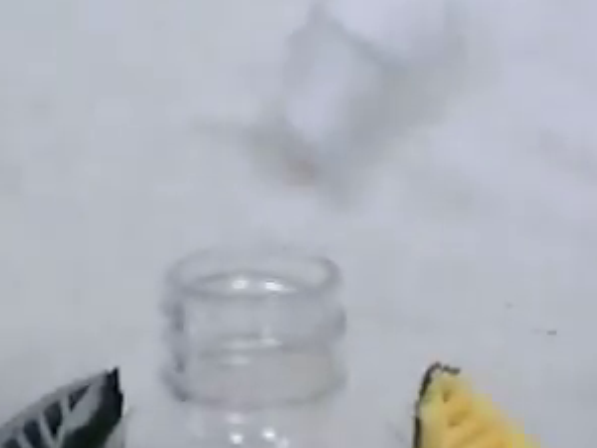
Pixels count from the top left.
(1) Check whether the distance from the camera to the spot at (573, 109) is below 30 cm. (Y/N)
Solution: Y
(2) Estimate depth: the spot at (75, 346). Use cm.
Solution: The depth is 21.3 cm.
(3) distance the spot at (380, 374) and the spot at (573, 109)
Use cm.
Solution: Estimated: 7.0 cm.
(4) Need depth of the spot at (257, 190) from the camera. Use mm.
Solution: Estimated at 206 mm.
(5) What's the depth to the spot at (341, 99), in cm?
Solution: The depth is 20.3 cm.
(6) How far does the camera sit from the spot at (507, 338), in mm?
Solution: Estimated at 205 mm.
